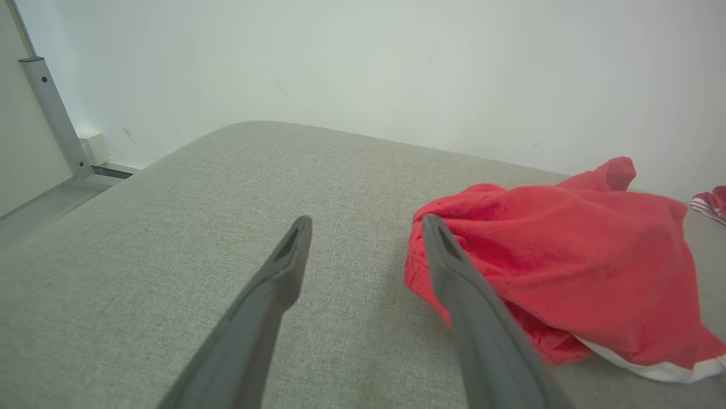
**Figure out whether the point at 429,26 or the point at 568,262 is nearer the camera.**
The point at 568,262 is closest.

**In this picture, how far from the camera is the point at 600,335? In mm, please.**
Estimated at 155mm.

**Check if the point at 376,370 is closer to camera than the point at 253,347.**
no

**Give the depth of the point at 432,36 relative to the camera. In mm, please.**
524mm, roughly.

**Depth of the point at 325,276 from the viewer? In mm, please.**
Roughly 213mm from the viewpoint.

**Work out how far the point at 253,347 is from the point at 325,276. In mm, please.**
Straight line: 153mm.

